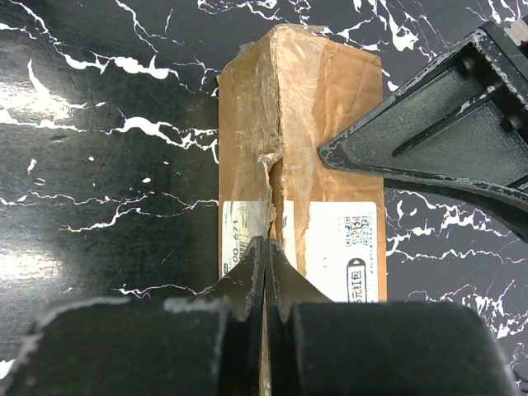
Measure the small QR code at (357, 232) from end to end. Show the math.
True span ≈ 1.6 cm
Endpoints: (357, 216), (358, 245)
Apparent span = sqrt((358 - 357)^2 + (245 - 216)^2) = 29 px
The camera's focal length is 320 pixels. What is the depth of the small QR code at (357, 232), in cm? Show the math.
Depth = focal length * true span / apparent span = 320 * 1.6 / 29 = 17.7 cm
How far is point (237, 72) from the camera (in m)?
0.18
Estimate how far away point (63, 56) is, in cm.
16.4
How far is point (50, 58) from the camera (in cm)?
16.1
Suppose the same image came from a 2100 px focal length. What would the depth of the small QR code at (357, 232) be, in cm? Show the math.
Depth = focal length * true span / apparent span = 2100 * 1.6 / 29 = 115.9 cm
